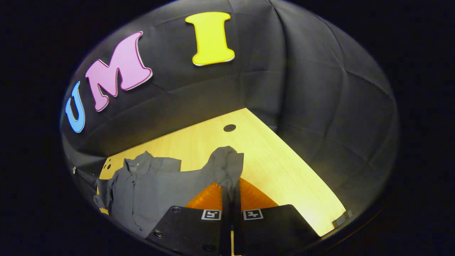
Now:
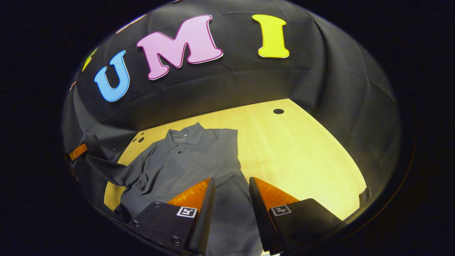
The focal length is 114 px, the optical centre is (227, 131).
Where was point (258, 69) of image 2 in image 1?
[198, 82]
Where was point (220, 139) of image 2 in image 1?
[163, 170]
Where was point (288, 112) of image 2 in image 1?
[240, 127]
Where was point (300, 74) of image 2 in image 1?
[255, 77]
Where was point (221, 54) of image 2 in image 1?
[151, 73]
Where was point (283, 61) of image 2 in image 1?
[230, 65]
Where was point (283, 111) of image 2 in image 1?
[234, 126]
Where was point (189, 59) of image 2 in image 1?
[122, 86]
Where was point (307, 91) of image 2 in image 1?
[266, 97]
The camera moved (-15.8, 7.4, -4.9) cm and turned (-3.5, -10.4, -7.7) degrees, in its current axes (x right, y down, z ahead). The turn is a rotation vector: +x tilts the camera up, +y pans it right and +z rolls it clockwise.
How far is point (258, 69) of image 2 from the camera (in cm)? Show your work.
Same point in image 1: (198, 82)
Lens distortion: too large to triangulate
Depth by eye: about 45.0 cm
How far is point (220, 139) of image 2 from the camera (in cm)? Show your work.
Same point in image 1: (163, 170)
Lens distortion: too large to triangulate
Depth by eye: about 41.8 cm
